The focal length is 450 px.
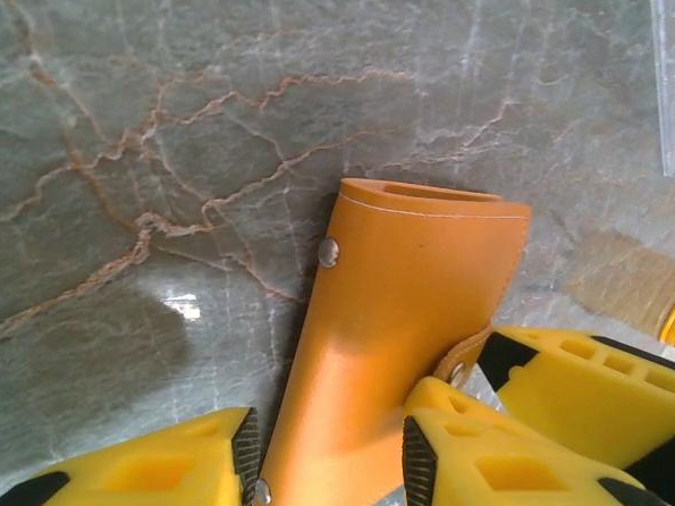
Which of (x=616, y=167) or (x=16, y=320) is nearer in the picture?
(x=16, y=320)

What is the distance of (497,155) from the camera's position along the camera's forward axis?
0.14 m

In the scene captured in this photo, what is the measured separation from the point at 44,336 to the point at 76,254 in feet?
0.05

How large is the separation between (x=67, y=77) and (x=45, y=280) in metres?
0.03

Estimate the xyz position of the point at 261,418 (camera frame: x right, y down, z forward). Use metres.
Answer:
(-0.021, 0.045, 0.120)

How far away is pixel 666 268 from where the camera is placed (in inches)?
14.53

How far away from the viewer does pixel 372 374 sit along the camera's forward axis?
0.11 metres

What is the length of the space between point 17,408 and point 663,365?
6.81 inches

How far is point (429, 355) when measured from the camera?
127mm

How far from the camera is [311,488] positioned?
0.12 meters

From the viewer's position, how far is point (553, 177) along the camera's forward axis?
172mm

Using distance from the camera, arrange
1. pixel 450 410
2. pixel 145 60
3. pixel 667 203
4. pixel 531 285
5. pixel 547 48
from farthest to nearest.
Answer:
pixel 667 203, pixel 531 285, pixel 547 48, pixel 450 410, pixel 145 60

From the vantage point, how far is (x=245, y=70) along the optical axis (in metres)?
0.08

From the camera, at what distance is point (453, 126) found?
0.399 ft

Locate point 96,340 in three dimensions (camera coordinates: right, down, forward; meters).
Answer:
(-0.045, 0.016, 0.081)

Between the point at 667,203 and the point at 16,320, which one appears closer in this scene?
the point at 16,320

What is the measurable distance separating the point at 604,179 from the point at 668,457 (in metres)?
0.12

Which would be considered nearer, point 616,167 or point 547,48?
point 547,48

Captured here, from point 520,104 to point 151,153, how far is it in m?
0.11

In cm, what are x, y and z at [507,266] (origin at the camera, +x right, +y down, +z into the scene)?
(5.2, 0.4, 13.8)

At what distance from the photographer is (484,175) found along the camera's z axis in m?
0.14

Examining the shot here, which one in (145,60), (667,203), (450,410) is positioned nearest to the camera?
(145,60)

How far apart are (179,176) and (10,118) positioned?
0.084 feet
